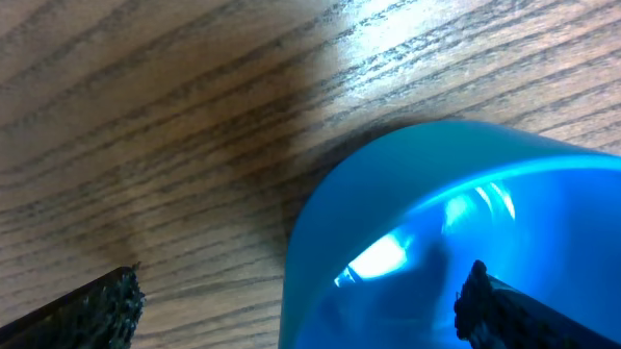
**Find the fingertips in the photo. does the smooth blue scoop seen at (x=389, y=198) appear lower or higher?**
higher

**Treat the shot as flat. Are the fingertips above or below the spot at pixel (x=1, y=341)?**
above

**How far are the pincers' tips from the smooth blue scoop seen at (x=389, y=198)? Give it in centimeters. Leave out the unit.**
5.2

